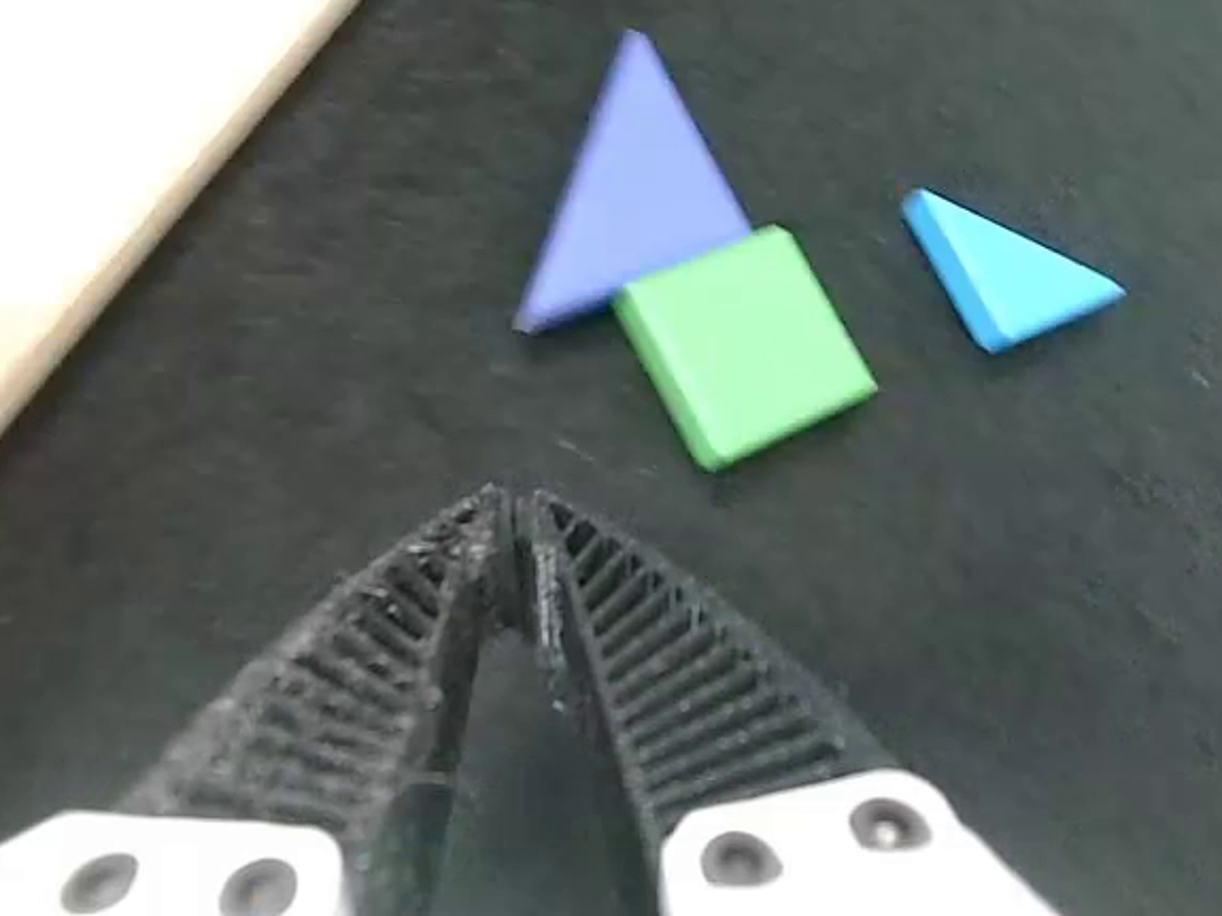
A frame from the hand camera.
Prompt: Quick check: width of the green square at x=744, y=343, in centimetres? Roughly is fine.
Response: roughly 4 cm

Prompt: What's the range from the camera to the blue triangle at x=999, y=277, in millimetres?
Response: roughly 194 mm

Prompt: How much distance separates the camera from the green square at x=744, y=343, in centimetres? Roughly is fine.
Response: roughly 17 cm

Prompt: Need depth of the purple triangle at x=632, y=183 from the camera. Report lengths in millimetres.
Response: roughly 178 mm

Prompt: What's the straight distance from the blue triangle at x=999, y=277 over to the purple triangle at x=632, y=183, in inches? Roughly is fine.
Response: roughly 3 in

